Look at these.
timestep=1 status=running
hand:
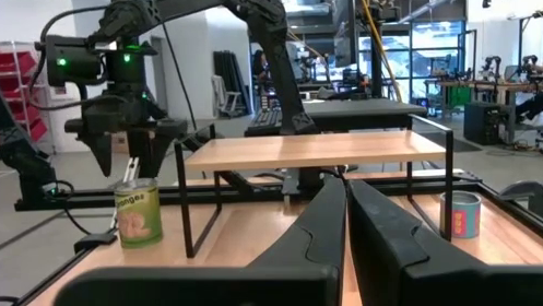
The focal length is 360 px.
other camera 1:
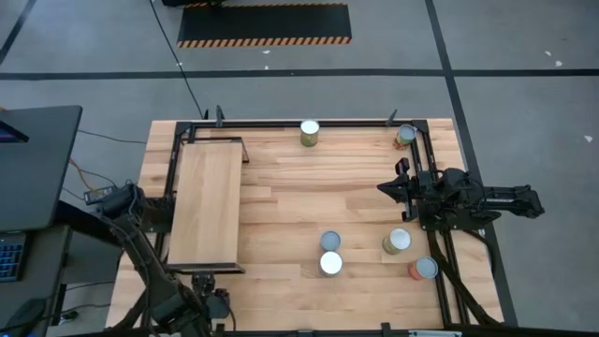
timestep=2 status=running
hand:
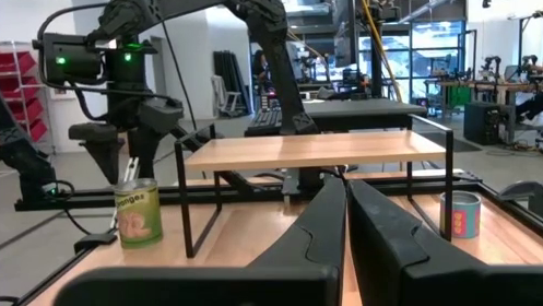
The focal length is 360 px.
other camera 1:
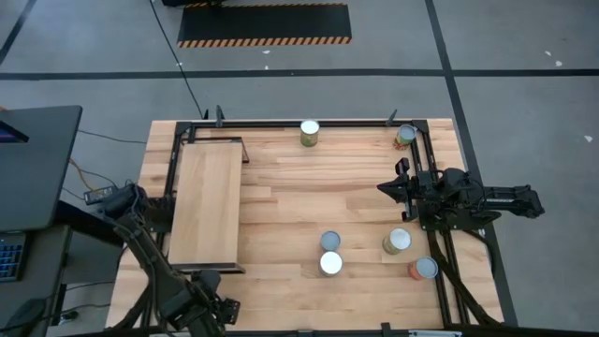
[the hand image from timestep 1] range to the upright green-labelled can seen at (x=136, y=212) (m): 0.571
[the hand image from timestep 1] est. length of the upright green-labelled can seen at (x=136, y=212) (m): 0.109
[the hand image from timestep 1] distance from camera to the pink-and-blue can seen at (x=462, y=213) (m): 0.561
